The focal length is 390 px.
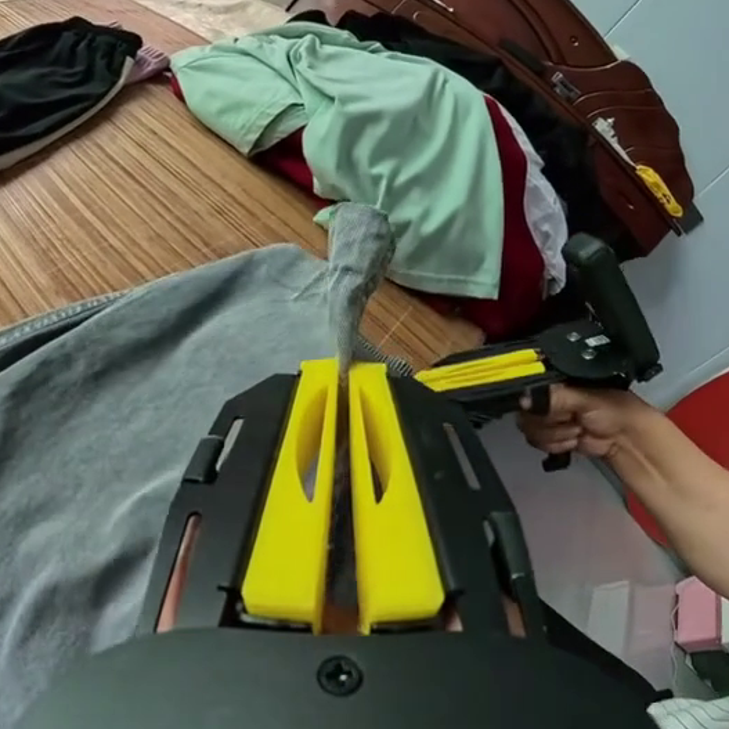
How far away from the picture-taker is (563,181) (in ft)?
2.366

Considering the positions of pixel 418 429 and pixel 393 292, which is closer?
pixel 418 429

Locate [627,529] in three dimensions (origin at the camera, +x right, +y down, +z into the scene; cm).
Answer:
(145.9, 88.4, 175.7)

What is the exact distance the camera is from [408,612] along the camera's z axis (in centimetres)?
6.0

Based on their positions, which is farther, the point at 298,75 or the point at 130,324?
the point at 298,75

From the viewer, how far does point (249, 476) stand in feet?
0.263

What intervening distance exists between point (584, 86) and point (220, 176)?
124.4 centimetres

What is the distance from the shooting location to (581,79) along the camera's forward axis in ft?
3.249

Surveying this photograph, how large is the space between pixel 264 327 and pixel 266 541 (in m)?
0.285

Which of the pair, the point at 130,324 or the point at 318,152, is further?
the point at 318,152

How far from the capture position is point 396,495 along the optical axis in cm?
8.0

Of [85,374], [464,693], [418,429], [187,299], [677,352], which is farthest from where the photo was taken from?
[677,352]

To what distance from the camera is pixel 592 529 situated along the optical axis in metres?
1.629

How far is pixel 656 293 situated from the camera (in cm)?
136.7

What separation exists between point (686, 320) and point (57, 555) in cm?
198.8

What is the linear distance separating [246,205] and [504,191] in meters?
0.420

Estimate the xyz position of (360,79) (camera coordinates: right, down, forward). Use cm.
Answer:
(0.0, -44.1, 51.4)

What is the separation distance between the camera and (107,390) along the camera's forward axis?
25.8cm

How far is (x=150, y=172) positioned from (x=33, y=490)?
0.450 metres

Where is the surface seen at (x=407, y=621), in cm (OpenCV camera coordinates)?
(0.8, 4.5, 6.0)

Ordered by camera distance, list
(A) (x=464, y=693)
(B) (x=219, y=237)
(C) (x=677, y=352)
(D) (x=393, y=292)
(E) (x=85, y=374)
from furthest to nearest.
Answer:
(C) (x=677, y=352), (D) (x=393, y=292), (B) (x=219, y=237), (E) (x=85, y=374), (A) (x=464, y=693)

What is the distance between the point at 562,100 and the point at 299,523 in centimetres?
145.4

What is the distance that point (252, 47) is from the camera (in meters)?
0.549
